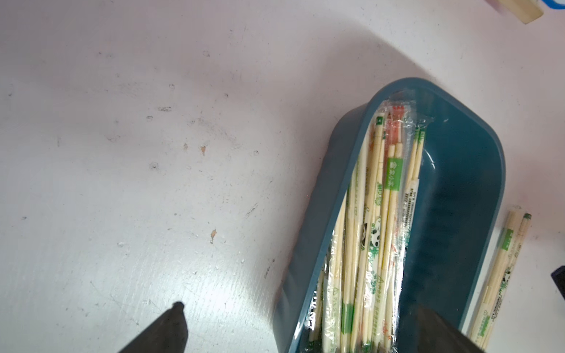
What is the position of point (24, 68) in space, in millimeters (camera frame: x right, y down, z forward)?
(-148, -58, 152)

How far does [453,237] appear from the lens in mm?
234

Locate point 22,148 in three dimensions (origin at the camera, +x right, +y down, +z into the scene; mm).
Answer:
(-153, -15, 155)

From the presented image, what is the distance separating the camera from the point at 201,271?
19.2 centimetres

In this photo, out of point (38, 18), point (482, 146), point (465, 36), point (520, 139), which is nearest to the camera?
point (38, 18)

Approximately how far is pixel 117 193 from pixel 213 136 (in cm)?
7.3

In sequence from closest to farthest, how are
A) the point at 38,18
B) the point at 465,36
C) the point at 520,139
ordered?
the point at 38,18
the point at 465,36
the point at 520,139

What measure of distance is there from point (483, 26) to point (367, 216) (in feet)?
0.821

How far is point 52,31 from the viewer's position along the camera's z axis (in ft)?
0.508

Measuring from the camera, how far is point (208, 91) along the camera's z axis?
0.601 ft

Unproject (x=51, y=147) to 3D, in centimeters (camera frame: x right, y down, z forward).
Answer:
(-14.1, -1.6, 15.9)

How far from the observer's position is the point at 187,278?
0.189m

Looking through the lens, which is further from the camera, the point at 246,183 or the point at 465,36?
the point at 465,36

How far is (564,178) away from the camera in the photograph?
0.351m

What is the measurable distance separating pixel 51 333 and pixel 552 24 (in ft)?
1.971

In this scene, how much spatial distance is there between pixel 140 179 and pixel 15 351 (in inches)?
4.94

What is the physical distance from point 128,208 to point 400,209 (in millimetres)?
223

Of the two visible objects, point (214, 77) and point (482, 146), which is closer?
point (214, 77)

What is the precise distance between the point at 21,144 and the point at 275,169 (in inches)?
6.16

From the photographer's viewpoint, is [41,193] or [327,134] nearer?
[41,193]

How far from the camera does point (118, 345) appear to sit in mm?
178

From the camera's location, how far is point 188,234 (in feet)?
0.613

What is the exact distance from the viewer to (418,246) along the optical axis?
0.849 ft
